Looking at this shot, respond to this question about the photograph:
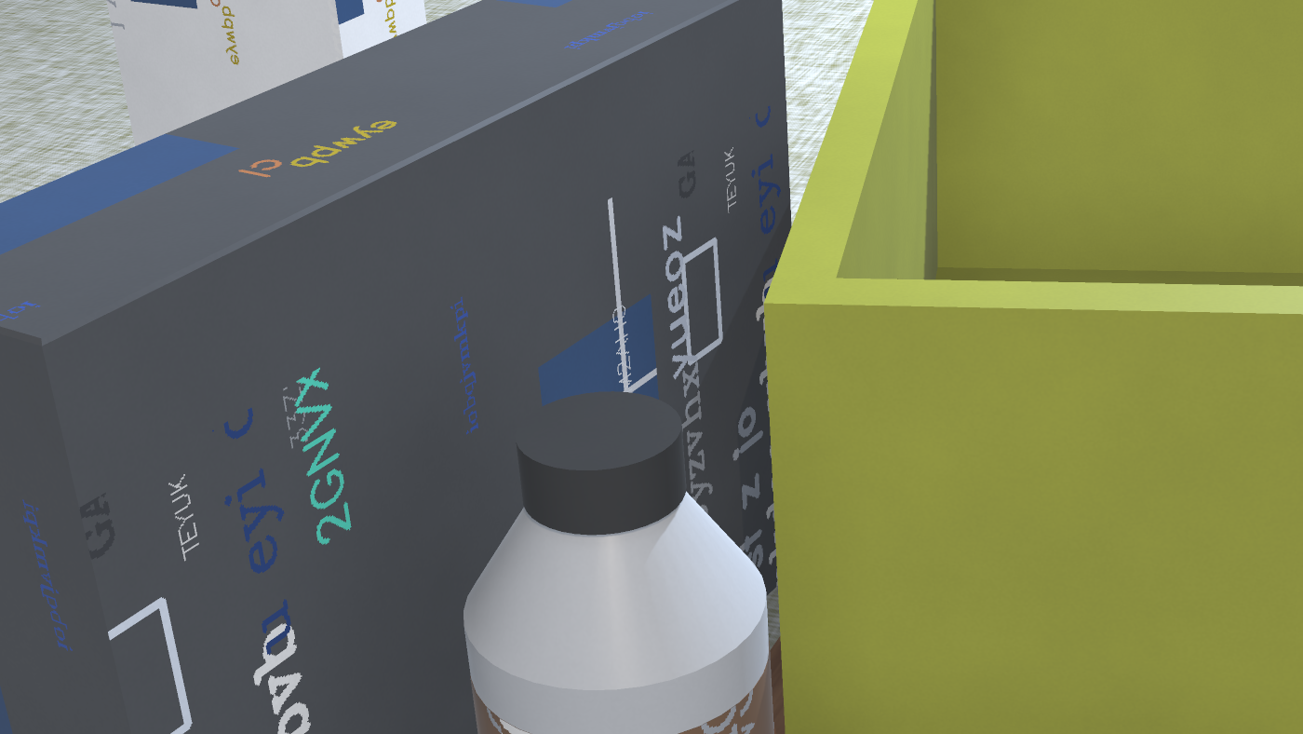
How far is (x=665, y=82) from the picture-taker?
428mm

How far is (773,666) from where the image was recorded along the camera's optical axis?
487 mm

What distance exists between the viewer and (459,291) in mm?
383

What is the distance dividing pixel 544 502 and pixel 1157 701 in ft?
0.502

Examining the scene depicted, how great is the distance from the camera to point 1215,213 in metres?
0.663

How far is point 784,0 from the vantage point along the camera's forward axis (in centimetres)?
102.5

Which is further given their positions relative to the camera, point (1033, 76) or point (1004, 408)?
point (1033, 76)

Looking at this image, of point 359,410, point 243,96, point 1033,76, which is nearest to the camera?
point 359,410

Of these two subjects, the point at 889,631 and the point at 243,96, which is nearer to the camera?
the point at 889,631

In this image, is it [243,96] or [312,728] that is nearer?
[312,728]

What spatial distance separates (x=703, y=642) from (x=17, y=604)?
0.391ft

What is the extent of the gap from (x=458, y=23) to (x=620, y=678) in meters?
0.170

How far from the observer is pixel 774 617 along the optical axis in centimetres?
50.8

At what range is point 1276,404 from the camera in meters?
0.380

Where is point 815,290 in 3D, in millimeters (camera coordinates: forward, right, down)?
(397, 33, -16)

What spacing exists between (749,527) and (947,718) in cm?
8.9

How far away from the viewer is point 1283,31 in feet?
2.071

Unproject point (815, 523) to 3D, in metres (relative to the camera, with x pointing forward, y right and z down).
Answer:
(0.414, 0.035, 0.033)

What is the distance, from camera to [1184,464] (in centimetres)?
39.0

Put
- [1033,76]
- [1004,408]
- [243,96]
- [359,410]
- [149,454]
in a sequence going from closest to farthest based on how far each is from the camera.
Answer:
[149,454] < [359,410] < [1004,408] < [243,96] < [1033,76]

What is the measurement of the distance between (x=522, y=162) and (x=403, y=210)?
3.6cm

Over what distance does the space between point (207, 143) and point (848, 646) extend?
6.79 inches

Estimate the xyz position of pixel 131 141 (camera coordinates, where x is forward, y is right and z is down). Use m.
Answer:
(0.893, -0.238, -0.103)
